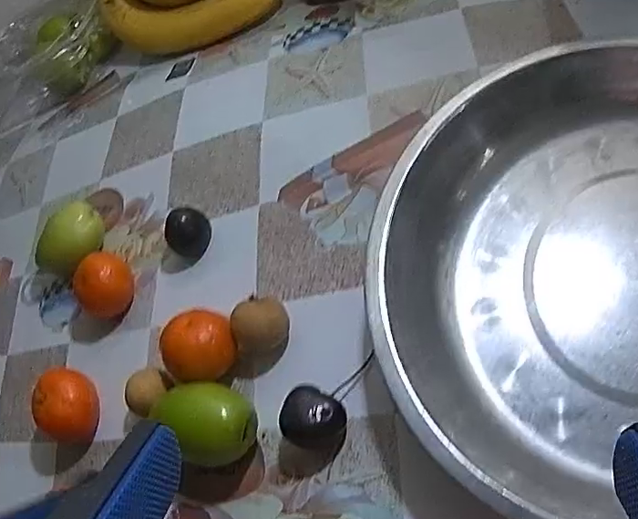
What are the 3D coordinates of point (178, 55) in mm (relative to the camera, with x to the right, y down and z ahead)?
(-121, -169, 436)

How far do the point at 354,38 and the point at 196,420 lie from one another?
0.26 metres

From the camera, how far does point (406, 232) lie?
23.9cm

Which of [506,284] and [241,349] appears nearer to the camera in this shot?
[506,284]

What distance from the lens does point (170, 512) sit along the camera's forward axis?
0.24 m

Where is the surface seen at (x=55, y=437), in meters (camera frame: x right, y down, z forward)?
(-0.144, 0.093, 0.266)

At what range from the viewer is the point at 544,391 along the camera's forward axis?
0.680ft

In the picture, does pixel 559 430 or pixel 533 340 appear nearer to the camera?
pixel 559 430

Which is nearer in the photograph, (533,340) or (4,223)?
(533,340)

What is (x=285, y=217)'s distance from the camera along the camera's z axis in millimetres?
301

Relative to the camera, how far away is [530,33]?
0.30 metres

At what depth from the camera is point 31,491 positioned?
282 mm

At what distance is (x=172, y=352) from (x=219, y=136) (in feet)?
0.52

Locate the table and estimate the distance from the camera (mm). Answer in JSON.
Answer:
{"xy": [323, 156], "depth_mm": 312}

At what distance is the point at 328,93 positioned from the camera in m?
0.34

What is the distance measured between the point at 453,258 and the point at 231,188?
0.476 feet

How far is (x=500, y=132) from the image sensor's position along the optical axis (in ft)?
0.85

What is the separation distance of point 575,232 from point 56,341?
0.31 metres
